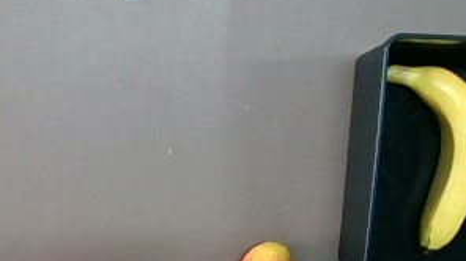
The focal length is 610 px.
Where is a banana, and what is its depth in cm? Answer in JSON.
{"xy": [451, 99], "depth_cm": 58.0}
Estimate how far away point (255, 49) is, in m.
0.607
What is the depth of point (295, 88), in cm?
61.4
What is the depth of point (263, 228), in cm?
64.2
